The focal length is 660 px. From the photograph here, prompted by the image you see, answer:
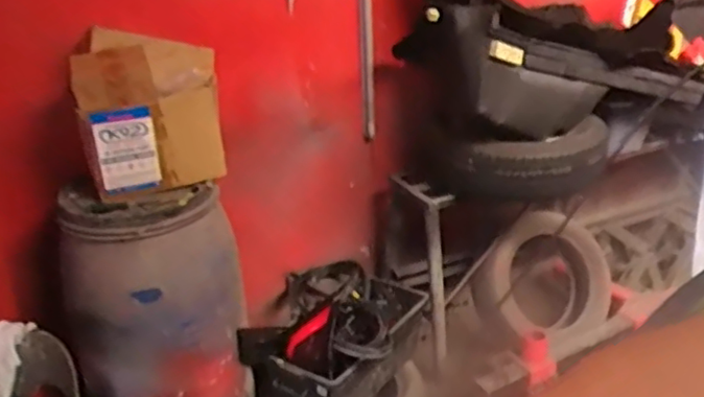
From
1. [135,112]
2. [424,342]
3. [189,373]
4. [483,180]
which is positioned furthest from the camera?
[424,342]

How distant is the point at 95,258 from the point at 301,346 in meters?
0.598

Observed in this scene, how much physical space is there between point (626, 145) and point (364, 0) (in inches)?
42.19

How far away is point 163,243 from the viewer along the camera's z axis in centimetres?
163.4

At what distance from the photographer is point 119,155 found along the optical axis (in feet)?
5.365

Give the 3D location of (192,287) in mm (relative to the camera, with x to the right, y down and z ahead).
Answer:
(-403, 226, 1675)

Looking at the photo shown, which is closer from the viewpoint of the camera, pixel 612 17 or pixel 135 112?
pixel 135 112

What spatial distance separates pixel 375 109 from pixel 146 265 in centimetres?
98.0

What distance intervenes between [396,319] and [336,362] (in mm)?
239

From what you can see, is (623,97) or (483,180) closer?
(483,180)

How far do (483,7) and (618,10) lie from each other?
86.1cm

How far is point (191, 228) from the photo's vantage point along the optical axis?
166.3cm

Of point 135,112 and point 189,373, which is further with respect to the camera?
point 189,373

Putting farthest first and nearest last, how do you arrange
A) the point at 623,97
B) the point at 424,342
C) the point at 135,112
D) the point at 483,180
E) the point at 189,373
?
1. the point at 424,342
2. the point at 623,97
3. the point at 483,180
4. the point at 189,373
5. the point at 135,112

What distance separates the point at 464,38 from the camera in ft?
6.057

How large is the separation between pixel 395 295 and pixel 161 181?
887 mm

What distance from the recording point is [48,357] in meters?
1.545

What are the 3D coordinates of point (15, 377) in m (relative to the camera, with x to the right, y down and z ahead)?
(-0.783, 0.417, 1.538)

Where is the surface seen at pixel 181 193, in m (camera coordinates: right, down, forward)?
(-0.439, -0.012, 1.702)

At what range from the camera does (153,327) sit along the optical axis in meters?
1.661

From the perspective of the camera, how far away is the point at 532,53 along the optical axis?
1.848 metres

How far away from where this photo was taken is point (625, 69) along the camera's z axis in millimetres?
2035

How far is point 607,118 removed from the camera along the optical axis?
225.1 cm
